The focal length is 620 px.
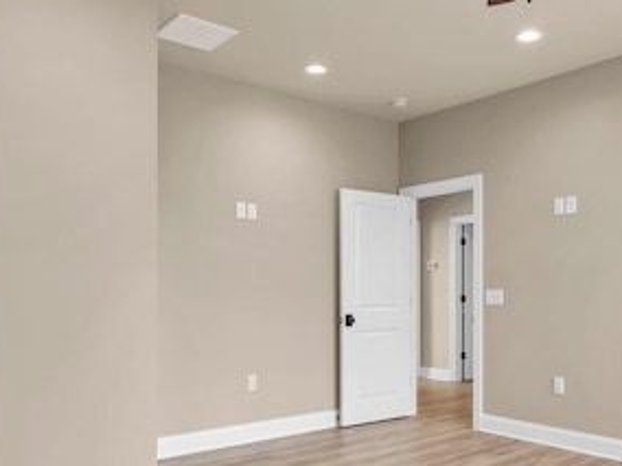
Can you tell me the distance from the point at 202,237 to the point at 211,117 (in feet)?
2.96

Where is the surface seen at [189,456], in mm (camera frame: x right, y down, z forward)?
(-848, 1609, 4433)

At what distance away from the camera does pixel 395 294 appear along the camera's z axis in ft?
18.4

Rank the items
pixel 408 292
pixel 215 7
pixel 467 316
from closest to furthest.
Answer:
pixel 215 7
pixel 408 292
pixel 467 316

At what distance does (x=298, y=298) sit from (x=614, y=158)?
2651mm

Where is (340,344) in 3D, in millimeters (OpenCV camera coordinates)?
(272, 974, 5265)

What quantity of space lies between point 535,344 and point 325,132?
2.51 meters

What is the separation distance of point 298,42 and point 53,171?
1907 millimetres

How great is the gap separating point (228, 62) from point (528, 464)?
348 cm

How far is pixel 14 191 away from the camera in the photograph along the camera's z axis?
285 centimetres

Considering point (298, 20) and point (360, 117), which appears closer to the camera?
point (298, 20)

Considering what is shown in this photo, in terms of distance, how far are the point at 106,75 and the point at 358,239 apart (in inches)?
110

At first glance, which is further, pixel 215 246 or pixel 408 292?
pixel 408 292

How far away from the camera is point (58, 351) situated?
2878 millimetres

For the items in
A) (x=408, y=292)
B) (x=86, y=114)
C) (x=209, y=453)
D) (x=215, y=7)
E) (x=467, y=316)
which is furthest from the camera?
(x=467, y=316)

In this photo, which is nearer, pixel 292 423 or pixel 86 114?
pixel 86 114

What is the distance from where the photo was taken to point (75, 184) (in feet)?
9.81

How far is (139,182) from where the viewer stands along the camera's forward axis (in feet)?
10.4

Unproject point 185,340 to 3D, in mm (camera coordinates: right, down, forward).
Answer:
(-889, 800, 4605)

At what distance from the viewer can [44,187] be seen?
292cm

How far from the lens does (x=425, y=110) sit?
5.60 m

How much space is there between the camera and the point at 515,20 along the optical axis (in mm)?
3726

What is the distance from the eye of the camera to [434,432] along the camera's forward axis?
4.93m
